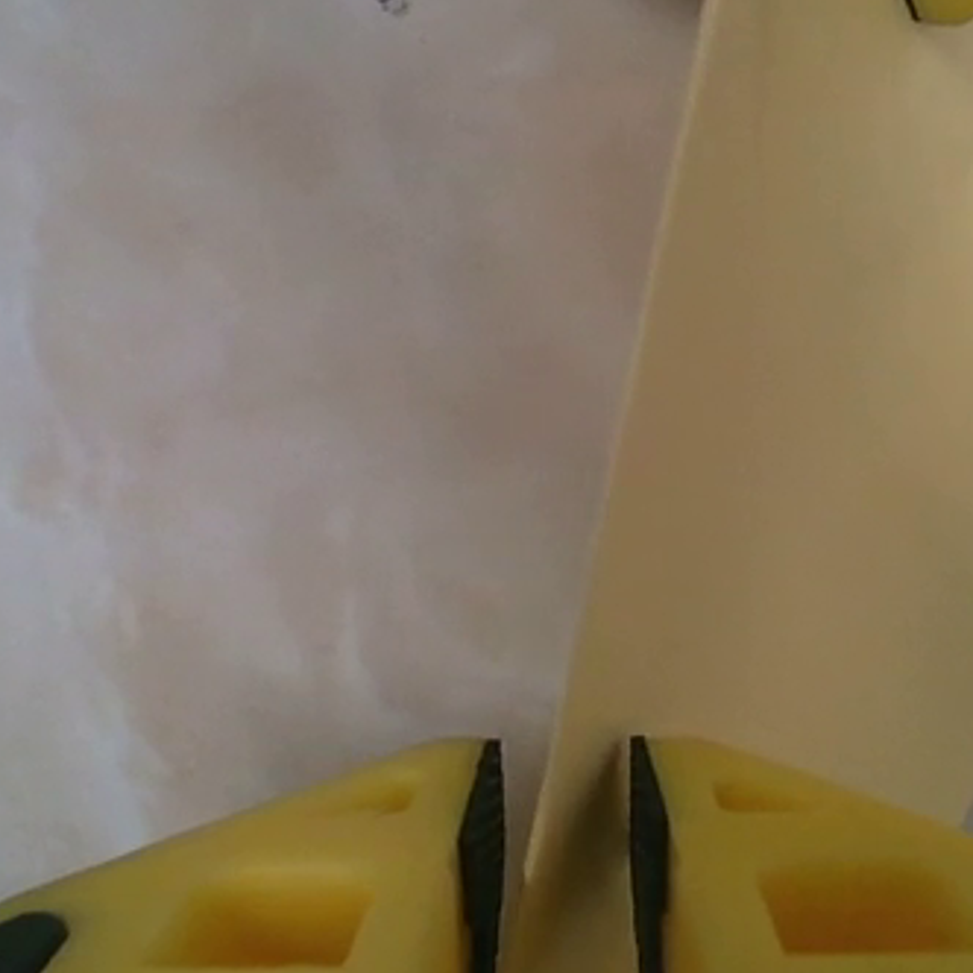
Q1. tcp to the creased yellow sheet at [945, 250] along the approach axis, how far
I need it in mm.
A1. ~42mm

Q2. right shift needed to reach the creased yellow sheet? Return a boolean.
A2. true

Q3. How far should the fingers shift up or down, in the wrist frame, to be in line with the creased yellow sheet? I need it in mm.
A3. up by 31mm

